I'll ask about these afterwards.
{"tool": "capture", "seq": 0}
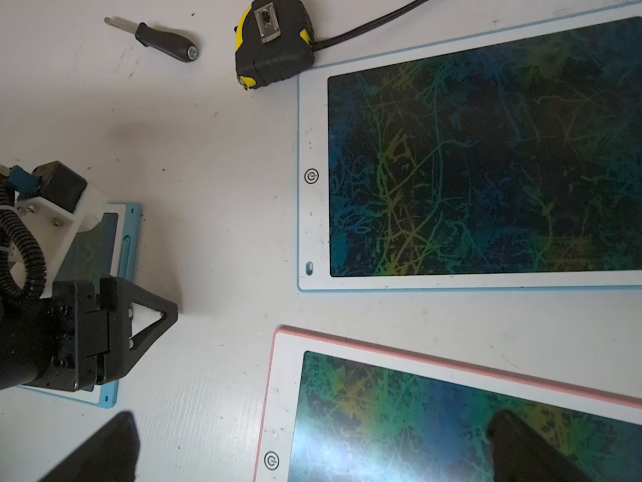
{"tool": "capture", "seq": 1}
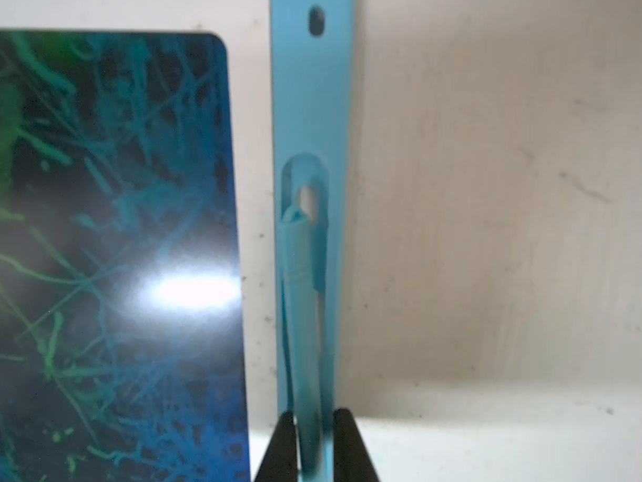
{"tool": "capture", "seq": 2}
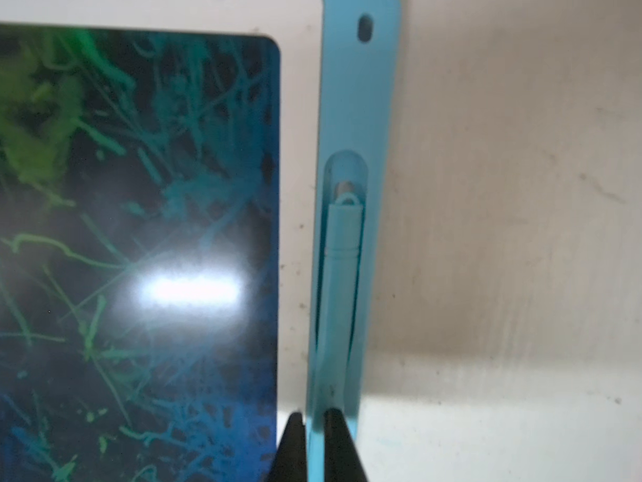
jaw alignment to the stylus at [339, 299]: right 9 millimetres, then up 31 millimetres
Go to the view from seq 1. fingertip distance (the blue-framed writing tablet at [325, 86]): 82 millimetres
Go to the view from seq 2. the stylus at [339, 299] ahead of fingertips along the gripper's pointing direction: 15 millimetres
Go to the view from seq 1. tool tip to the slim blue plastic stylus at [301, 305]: 37 millimetres
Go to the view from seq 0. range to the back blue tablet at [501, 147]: 264 millimetres
